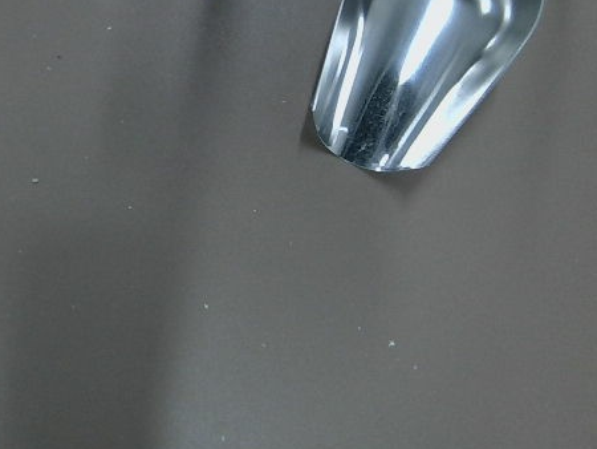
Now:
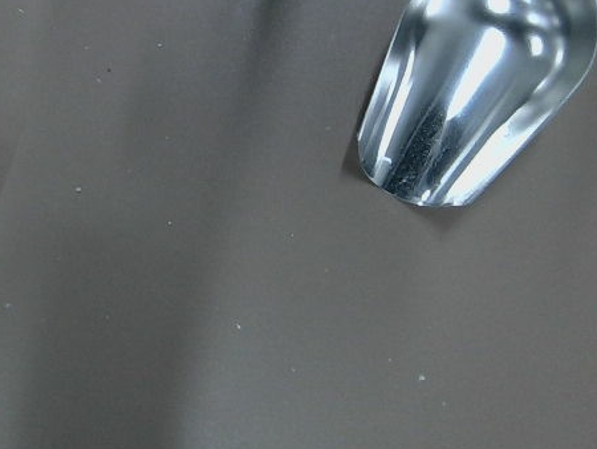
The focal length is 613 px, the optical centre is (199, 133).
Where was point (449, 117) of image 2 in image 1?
[402, 81]
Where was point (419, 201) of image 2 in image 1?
[378, 167]
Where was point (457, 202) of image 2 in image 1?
[414, 165]
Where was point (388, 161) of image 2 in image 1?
[344, 130]
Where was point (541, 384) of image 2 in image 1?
[511, 341]
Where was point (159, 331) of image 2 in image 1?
[127, 317]
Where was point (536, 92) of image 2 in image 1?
[487, 49]
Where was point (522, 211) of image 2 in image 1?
[481, 171]
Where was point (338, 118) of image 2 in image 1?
[294, 91]
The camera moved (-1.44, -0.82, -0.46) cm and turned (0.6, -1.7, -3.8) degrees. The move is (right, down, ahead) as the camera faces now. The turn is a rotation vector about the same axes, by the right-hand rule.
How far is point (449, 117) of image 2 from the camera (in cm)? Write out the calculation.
Same point in image 1: (402, 81)
Lens distortion: small
Corrected for the turn = (402, 81) rotated by (-0.6, 1.7, 3.8) degrees = (425, 101)
Disparity in x = 425 − 449 = -24 px
Pixels from centre = 425 − 199 = 226 px
Depth = (focal length × move right − pixels from centre × move ahead) ÷ disparity = (613 × (-1.44) − 226 × (-0.46)) ÷ (-24) = (-882.72 − (-103.96)) ÷ (-24) = -778.76 ÷ (-24) = 32.4 cm
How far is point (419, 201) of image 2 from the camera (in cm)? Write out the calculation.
Same point in image 1: (378, 167)
Lens distortion: small
Corrected for the turn = (378, 167) rotated by (-0.6, 1.7, 3.8) degrees = (395, 186)
Disparity in x = 395 − 419 = -24 px
Pixels from centre = 395 − 199 = 196 px
Depth = (focal length × move right − pixels from centre × move ahead) ÷ disparity = (613 × (-1.44) − 196 × (-0.46)) ÷ (-24) = (-882.72 − (-90.16)) ÷ (-24) = -792.56 ÷ (-24) = 33.0 cm
